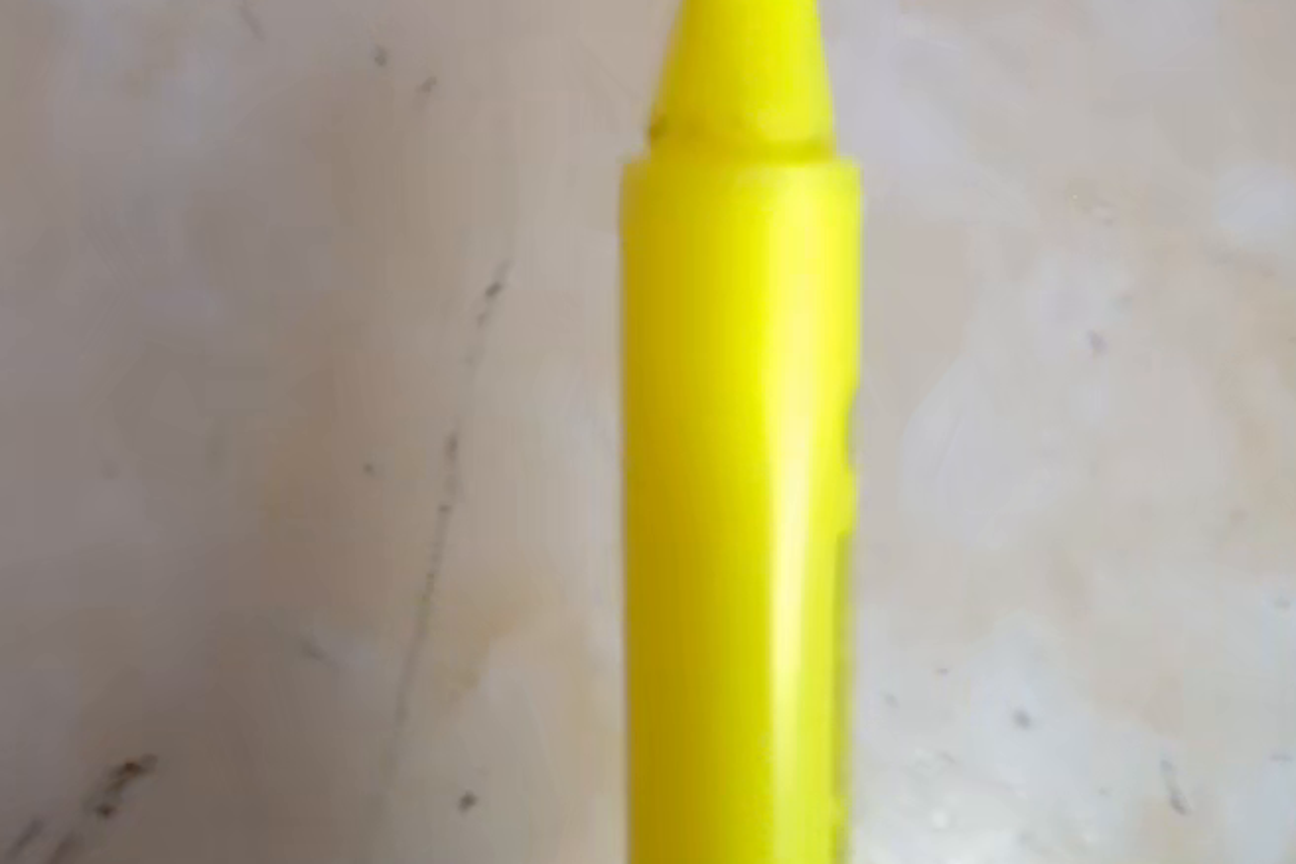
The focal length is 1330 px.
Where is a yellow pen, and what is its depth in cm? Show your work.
Location: (742, 188)
Opposite edges: (628, 636), (847, 636)
Size in pixels = 847 - 628 = 219 px
True size ≈ 1.3 cm
Depth = focal length × true size / size in pixels = 1330 × 1.3 / 219 = 7.9 cm
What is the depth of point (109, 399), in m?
0.118
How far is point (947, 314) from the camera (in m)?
0.155
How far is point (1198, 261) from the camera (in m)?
0.171
